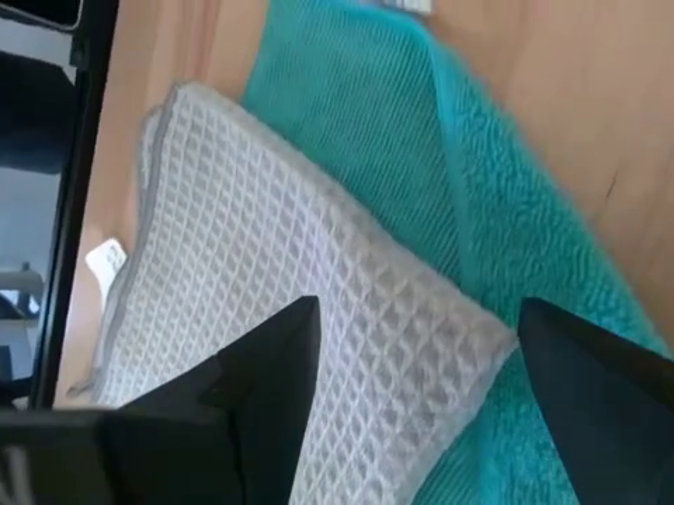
**Question:** Where do I need to move, side to side and up and down, to be pointing at the teal towel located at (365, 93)? In mm, please.
**Answer:** 12 mm to the left, 52 mm up

**Question:** If we only count the gripper's forward direction, how far is the small white tag located at (107, 258) from the fingertips? In mm, please.
**Answer:** Approx. 141 mm

**Question:** Determine if the end effector, advanced 100 mm along its pointing direction, would still be short of the teal towel. (Y/N)
**Answer:** N

**Question:** The small white tag located at (107, 258) sits on which side of the fingers, left or right?
**Answer:** Left

